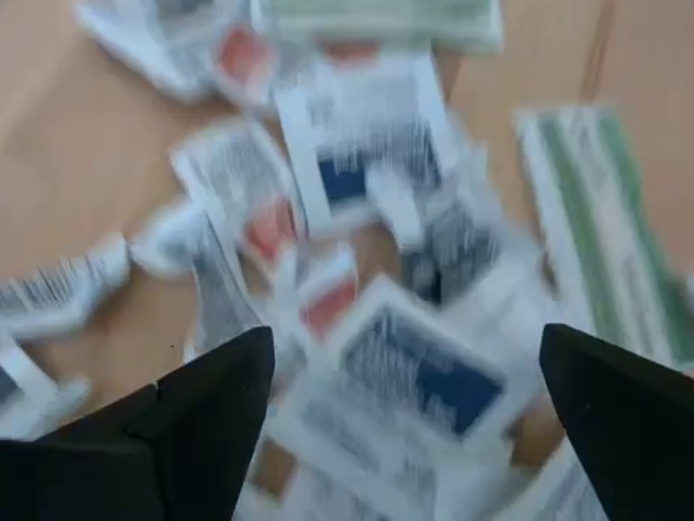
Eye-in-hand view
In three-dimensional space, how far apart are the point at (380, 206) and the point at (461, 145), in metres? 0.035
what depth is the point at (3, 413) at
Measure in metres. 0.126
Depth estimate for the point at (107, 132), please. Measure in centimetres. 16.4
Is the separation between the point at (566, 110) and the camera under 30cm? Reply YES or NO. YES
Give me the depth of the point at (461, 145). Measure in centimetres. 14.8
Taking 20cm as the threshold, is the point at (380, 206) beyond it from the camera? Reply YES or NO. NO
